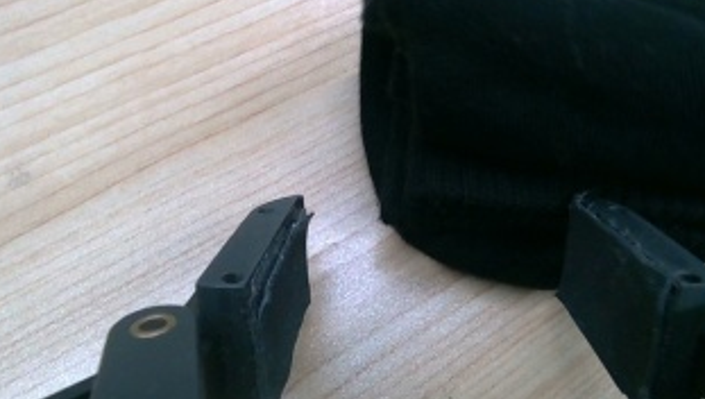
From where the picture was taken, pixel (522, 91) is about 0.083 meters away.
Looking through the camera, pixel (681, 384) is about 0.067 meters away.
In camera coordinates, pixel (248, 252) has a depth of 0.076 meters.
Between pixel (268, 207) and pixel (658, 332), the greater distance from the camera belongs to pixel (268, 207).
Measured point to point, pixel (248, 252) and pixel (613, 354) are 0.060 meters apart.
The camera sees pixel (236, 381) at a depth of 0.069 meters.
From where the picture was taken, pixel (613, 354) is about 0.077 meters away.
The distance separating pixel (681, 384) and pixel (522, 91) is roughly 0.051 meters.
